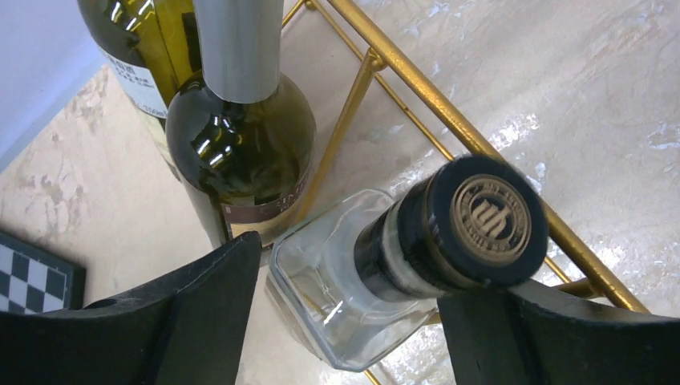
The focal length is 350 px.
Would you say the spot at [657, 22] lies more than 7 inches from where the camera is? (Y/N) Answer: Y
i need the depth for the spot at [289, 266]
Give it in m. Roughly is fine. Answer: 0.14
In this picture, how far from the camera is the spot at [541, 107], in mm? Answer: 266
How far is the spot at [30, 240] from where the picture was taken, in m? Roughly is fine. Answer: 0.49
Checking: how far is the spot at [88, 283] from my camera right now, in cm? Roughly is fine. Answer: 45
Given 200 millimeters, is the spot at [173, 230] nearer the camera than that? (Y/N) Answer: N
